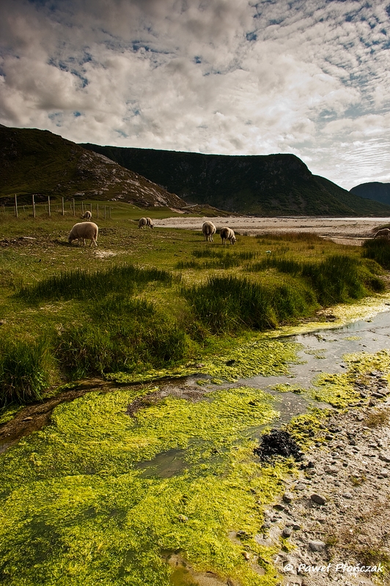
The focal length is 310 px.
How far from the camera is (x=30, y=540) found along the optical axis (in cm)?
272

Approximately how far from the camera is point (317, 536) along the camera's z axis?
106 inches

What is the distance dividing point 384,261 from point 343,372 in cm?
1221

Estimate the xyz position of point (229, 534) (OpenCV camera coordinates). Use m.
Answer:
(0.30, 2.14, 2.77)

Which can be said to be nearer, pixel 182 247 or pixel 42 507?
pixel 42 507

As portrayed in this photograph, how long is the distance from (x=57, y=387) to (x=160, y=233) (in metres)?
22.3

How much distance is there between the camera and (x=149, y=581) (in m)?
2.36

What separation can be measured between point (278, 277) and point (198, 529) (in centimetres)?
870

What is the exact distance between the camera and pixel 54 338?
6012 mm

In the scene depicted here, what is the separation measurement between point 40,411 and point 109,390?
1.08 m

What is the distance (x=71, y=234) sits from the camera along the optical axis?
52.9 feet

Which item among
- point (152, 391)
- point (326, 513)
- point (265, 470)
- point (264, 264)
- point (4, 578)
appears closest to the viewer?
point (4, 578)

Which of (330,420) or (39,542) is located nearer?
(39,542)

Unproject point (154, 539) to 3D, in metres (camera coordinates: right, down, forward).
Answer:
(-0.35, 2.14, 2.72)

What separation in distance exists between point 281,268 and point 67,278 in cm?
740

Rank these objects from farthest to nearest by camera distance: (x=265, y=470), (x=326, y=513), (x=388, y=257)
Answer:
(x=388, y=257) > (x=265, y=470) > (x=326, y=513)

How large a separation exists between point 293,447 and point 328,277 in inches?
338

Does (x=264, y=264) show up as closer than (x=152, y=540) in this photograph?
No

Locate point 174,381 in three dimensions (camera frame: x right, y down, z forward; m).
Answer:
(-0.39, 1.63, 5.77)

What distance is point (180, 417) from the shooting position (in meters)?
4.62

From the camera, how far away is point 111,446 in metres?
4.00

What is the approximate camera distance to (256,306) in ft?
28.5

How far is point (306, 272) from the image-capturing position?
11.3 m
